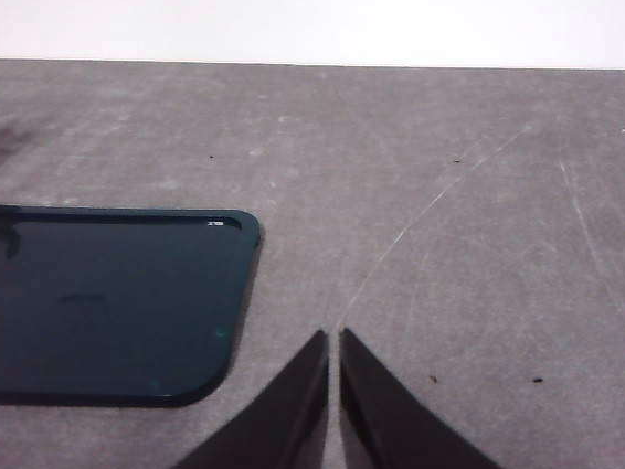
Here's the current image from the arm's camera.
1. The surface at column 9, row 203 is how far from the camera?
About 15.5in from the camera.
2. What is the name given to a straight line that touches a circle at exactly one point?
Such a line is called a tangent.
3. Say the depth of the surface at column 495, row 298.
11.9in or so.
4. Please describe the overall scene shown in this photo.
The photo shows a worn, greyish surface with a plain, bright white area beyond its far edge. A dark, shallow object with rounded corners is partly visible at the left, and two dark gripper fingers extend into view from the bottom. The remainder of the surface is mostly empty apart from a few small specks and marks.
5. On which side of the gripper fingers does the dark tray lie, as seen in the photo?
To their left
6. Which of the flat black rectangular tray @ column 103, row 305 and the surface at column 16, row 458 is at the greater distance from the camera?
My answer is the flat black rectangular tray @ column 103, row 305.
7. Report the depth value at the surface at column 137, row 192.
Estimated at 16.0in.
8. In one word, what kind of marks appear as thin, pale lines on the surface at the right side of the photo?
Scratches
